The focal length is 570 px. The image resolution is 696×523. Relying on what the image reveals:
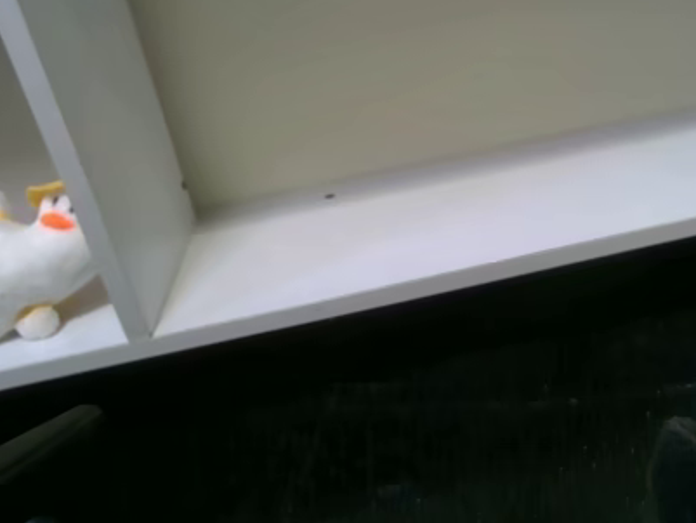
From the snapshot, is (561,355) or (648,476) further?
(561,355)

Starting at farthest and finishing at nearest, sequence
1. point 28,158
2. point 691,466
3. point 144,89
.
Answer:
point 28,158 → point 144,89 → point 691,466

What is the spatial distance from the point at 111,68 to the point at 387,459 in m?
0.280

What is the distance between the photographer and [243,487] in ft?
1.064

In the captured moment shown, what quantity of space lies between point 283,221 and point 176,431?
0.163m

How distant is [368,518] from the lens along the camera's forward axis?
28.7 centimetres

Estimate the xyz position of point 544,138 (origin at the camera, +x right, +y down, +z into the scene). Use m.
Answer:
(0.171, -0.107, 0.482)

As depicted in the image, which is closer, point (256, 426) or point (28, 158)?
point (256, 426)

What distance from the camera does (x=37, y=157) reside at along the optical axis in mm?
445

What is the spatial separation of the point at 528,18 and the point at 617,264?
208 mm

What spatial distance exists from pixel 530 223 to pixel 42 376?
0.294 m

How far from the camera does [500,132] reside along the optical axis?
0.478 meters

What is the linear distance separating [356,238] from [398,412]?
0.114 meters

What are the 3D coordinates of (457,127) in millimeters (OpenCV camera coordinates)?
(93, -113, 472)

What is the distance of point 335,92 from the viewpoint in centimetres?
45.2

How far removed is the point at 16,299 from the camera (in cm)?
32.9

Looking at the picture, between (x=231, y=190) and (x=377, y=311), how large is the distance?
0.161m

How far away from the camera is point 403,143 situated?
0.475 meters

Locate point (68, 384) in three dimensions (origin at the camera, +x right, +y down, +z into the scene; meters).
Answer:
(-0.215, 0.095, 0.454)

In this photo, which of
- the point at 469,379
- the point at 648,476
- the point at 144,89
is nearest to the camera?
the point at 648,476

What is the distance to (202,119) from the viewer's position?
1.487ft

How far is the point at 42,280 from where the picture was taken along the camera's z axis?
1.080 feet

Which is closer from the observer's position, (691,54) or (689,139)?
(689,139)
